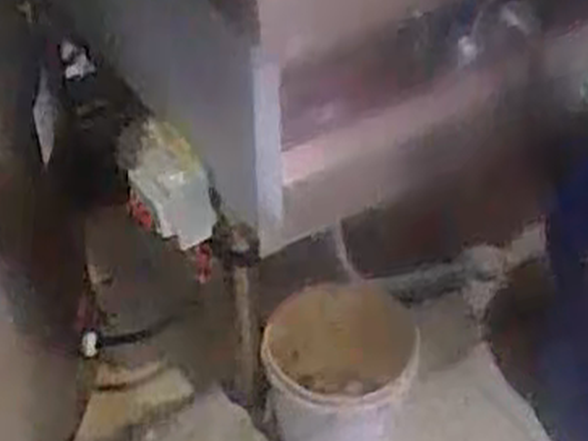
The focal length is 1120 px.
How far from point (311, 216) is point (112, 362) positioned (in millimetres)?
570

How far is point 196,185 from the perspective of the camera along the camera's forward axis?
50.04 inches

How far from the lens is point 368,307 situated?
157.7 centimetres

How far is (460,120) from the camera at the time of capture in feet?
4.33

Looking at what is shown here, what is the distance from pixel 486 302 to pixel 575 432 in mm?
223

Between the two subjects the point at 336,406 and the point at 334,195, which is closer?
the point at 334,195

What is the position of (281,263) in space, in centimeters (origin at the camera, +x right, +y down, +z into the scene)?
(-1.7, 5.6, 145.9)

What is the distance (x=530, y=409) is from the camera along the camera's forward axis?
1.52 metres

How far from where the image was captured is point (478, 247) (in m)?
1.59

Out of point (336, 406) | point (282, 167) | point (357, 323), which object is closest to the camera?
point (282, 167)

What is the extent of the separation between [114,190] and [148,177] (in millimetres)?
63

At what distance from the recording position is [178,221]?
4.380 ft

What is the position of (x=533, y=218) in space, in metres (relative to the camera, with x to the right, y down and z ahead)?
(0.342, -0.003, 1.593)

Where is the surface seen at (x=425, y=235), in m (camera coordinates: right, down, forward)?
(0.174, 0.020, 1.481)

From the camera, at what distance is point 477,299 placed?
5.300 feet

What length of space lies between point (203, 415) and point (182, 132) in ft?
1.68

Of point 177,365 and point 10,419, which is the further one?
point 177,365

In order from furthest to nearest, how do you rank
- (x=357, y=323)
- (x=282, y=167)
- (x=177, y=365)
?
(x=177, y=365)
(x=357, y=323)
(x=282, y=167)

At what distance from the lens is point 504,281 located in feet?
5.29

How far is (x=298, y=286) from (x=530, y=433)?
37.6 centimetres

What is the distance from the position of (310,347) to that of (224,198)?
425 millimetres

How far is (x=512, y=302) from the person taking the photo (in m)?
1.53

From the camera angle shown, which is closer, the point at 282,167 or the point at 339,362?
the point at 282,167
